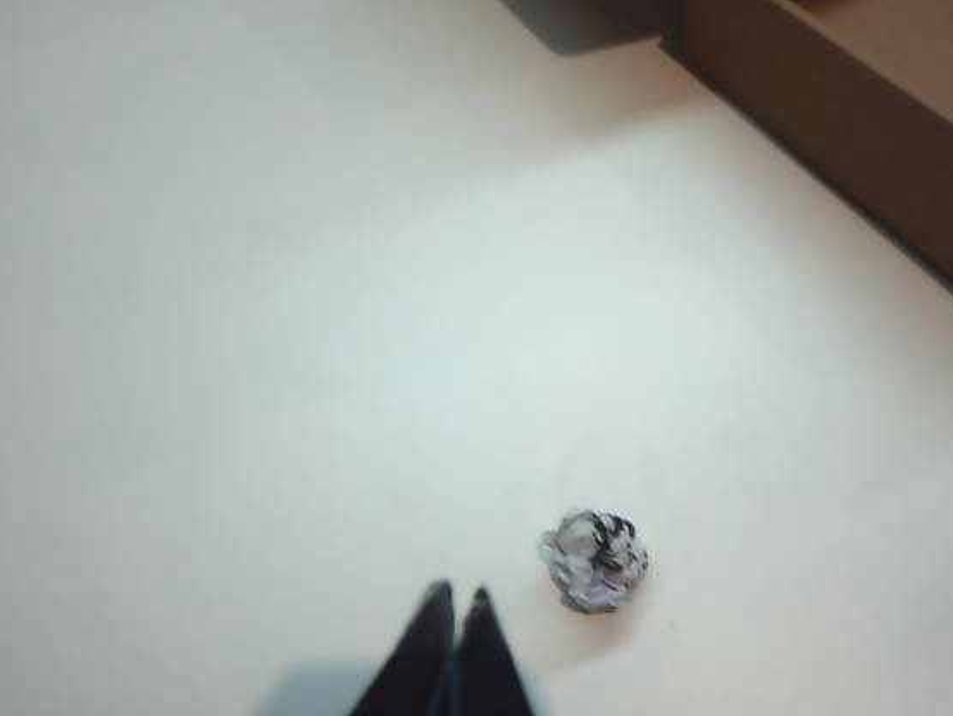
Along the gripper's pointing direction, how far is the fingertip plane from the box near (888, 26)? Roughly is fine. Reply in plain English.
0.32 meters along the approach axis.
does the gripper need to shift left to line up with the box near (888, 26)
Return a boolean.
False
